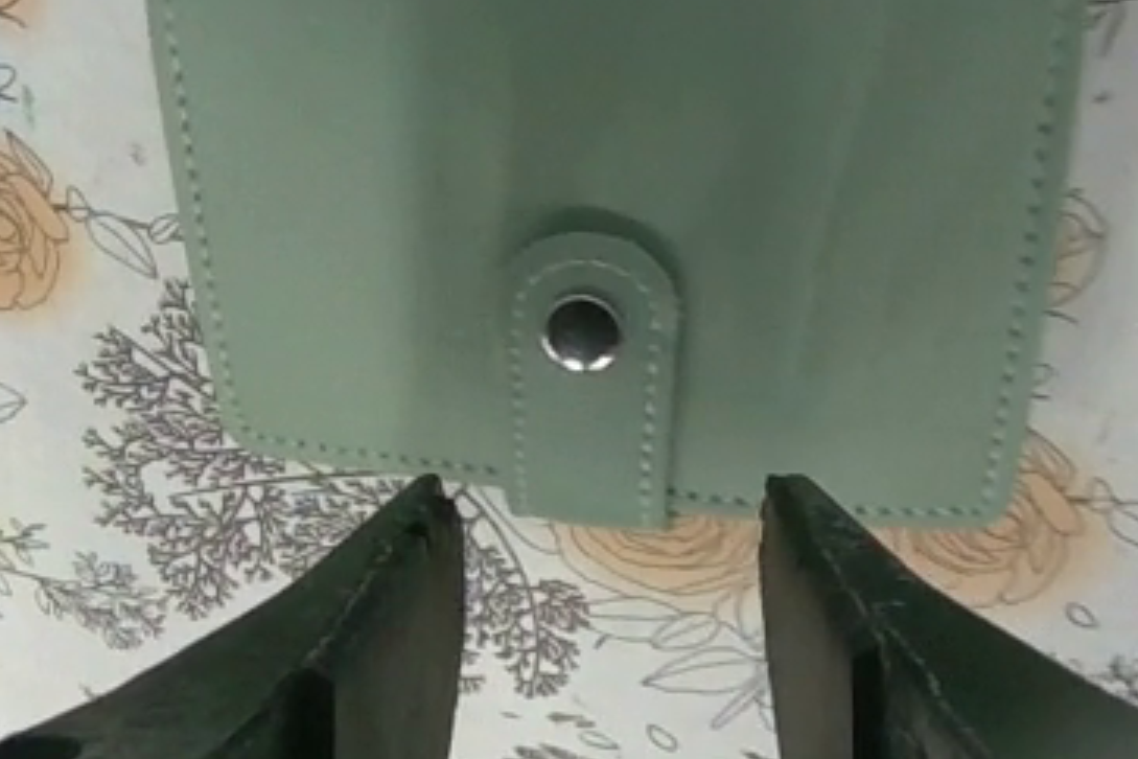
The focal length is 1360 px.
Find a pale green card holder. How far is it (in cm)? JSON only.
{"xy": [666, 98], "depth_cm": 15.0}
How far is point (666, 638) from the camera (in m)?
0.201
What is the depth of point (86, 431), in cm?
20.6
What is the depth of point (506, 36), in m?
0.150
